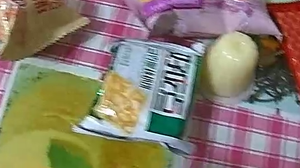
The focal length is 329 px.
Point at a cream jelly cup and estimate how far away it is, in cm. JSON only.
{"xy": [229, 63], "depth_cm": 19.4}
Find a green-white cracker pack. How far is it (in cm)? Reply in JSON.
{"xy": [146, 93], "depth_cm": 18.5}
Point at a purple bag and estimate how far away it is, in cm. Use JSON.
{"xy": [199, 4], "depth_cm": 20.1}
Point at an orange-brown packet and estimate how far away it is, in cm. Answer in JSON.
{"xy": [7, 6], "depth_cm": 17.1}
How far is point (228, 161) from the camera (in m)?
0.20
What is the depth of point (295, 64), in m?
0.23
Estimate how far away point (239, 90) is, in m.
0.21
